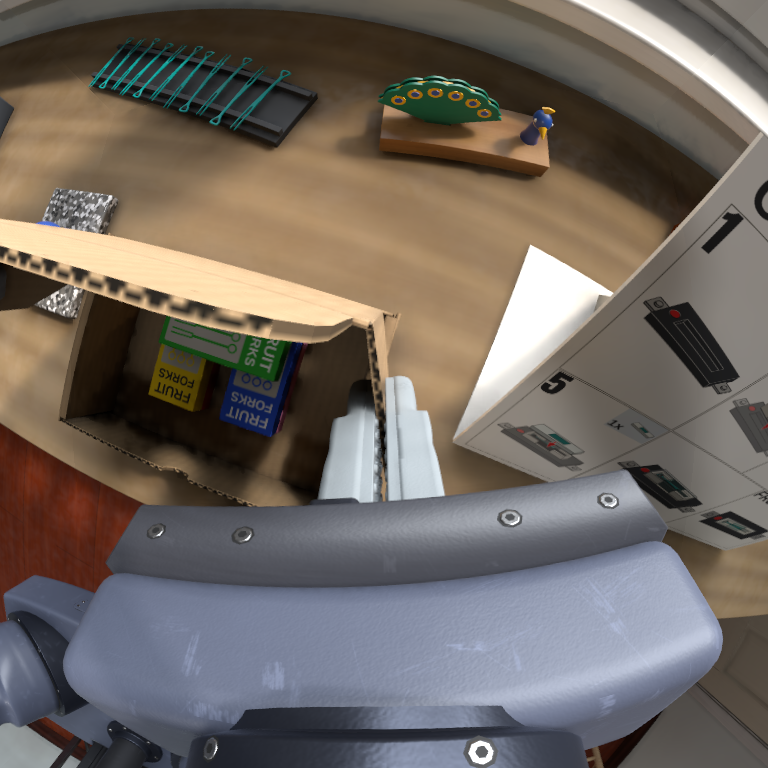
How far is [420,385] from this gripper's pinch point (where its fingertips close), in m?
0.172

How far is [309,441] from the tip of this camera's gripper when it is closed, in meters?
0.179

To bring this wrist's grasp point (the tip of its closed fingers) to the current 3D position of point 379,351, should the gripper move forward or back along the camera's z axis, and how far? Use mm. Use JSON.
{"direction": "back", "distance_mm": 28}

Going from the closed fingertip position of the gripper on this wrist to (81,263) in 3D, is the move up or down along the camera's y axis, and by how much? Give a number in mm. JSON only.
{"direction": "up", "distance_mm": 26}

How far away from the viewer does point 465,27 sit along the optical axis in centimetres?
31.5

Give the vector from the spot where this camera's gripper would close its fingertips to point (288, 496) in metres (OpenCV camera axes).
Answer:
(-0.074, 0.081, 0.131)

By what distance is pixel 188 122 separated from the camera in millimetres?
319

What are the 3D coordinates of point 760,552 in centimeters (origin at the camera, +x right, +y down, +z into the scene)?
(55.5, 24.8, 36.1)

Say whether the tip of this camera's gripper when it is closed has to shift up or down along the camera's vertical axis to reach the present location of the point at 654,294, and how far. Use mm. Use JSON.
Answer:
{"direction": "up", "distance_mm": 46}

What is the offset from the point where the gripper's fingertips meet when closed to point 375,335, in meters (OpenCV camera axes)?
(-0.002, -0.021, -0.042)

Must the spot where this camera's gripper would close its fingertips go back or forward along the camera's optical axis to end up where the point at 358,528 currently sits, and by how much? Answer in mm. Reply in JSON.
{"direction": "back", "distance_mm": 94}

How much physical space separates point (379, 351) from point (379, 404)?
18 millimetres

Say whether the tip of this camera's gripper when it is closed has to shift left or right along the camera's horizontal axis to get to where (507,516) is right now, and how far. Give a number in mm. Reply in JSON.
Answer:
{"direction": "right", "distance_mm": 23}

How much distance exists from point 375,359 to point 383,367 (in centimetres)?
3.8

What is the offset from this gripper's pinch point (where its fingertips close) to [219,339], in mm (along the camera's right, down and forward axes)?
(-118, -38, 105)

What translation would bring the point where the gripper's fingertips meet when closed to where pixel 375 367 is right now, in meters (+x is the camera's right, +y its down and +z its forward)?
(-0.002, -0.011, -0.039)

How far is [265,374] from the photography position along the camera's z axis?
0.887 ft

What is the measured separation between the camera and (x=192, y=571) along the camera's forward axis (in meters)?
0.061

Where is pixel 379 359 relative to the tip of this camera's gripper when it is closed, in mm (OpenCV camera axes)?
(-1, -14, -33)
